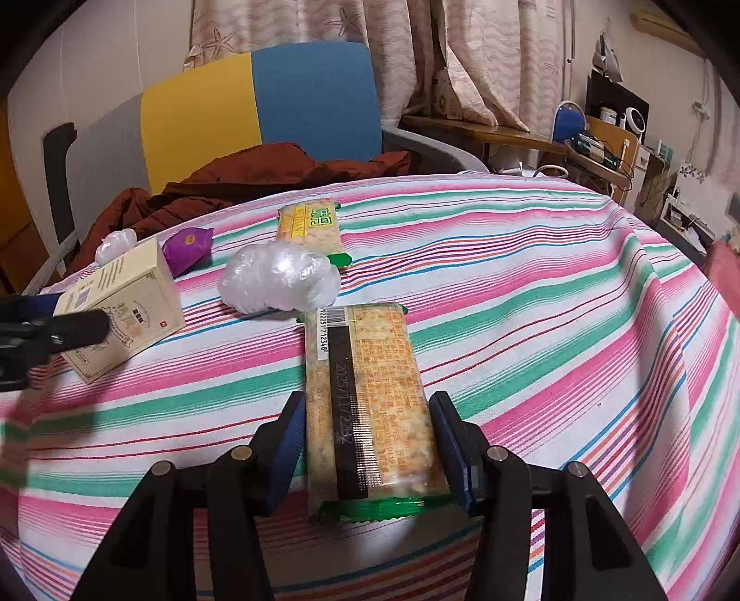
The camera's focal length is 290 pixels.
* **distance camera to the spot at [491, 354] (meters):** 0.14
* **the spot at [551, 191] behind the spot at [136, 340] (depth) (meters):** 0.20
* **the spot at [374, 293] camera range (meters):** 0.18
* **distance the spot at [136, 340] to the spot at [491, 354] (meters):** 0.22
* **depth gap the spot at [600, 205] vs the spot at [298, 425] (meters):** 0.23
